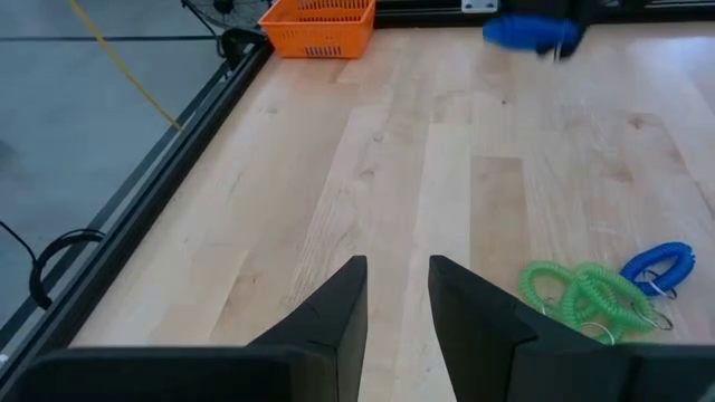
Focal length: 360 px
Operator: Is the blue keychain @ (x=659, y=286) beyond where the jaws end up after a 30 centimetres advance along their pointing direction? Reply YES or NO.
Robot: NO
Operator: Is the gripper more to the left than the blue keychain @ (x=659, y=286) is? Reply YES or NO.
Robot: YES
Operator: From the end effector's own viewpoint, up or down to point at the blue keychain @ (x=659, y=286)? Reply in plain English.
Robot: Per the wrist feed, pointing the jaws at the blue keychain @ (x=659, y=286) needs a move down.
